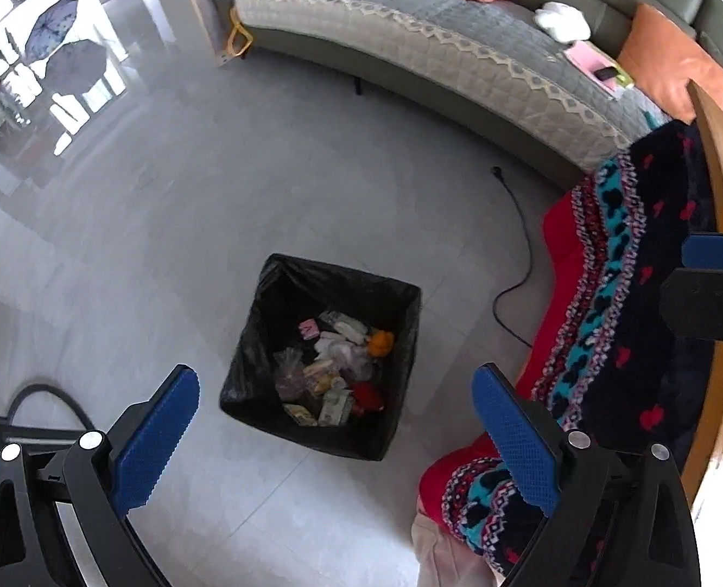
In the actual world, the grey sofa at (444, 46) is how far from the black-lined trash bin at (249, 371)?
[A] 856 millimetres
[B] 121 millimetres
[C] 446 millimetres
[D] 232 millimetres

[A]

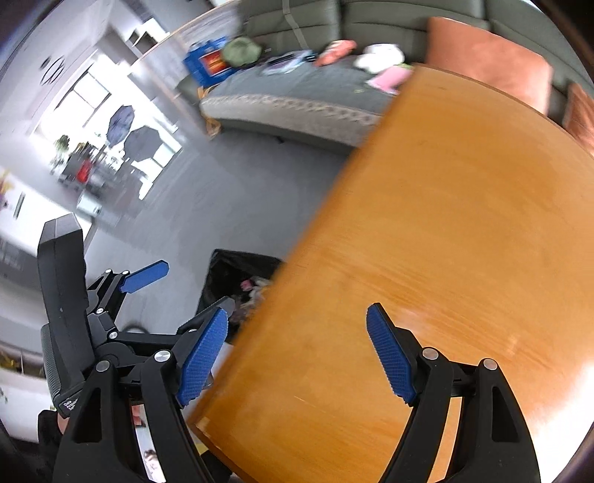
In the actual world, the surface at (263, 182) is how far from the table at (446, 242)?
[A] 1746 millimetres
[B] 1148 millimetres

[B]

